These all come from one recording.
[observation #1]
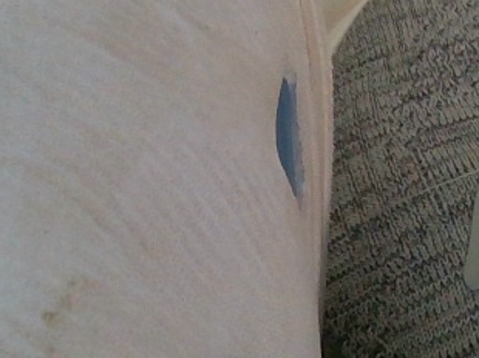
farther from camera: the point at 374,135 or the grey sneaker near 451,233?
point at 374,135

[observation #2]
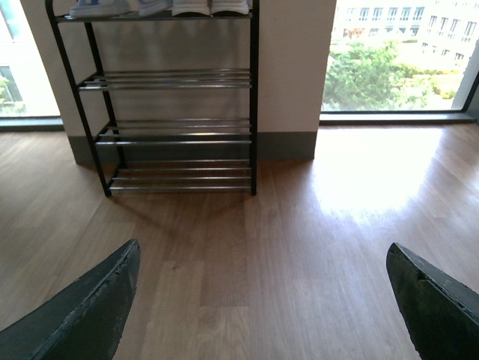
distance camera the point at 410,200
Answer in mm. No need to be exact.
981

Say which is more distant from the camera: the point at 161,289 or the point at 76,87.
point at 76,87

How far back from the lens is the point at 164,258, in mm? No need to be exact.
772

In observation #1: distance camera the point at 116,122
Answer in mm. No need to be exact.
63

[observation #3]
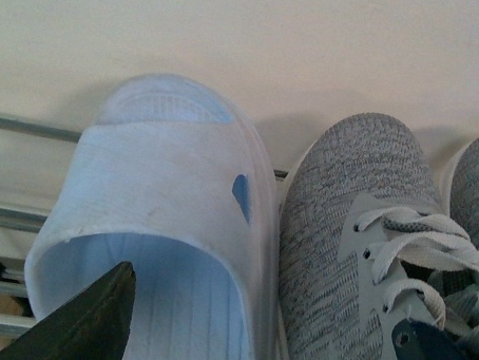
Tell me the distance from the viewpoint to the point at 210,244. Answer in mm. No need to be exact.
151

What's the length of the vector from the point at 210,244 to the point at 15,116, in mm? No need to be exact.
217

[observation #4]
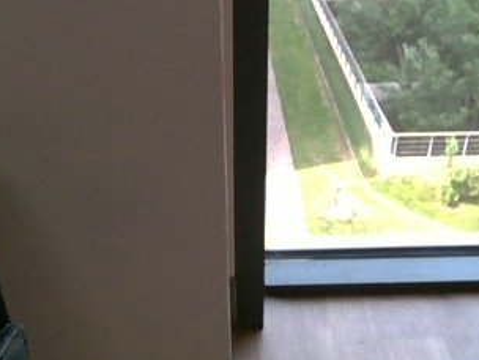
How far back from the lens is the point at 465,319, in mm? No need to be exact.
1104

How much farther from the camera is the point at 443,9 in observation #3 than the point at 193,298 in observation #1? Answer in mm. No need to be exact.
141

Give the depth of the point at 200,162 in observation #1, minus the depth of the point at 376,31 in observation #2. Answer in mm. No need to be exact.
-1215

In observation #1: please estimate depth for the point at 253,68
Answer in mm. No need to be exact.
78

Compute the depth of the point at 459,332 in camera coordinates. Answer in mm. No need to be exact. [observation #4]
1076

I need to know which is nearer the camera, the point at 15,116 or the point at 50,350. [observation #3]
point at 50,350

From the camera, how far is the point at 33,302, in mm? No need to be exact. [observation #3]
163

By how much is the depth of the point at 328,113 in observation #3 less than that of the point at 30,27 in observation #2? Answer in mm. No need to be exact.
661

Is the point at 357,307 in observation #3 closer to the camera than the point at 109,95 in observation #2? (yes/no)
yes

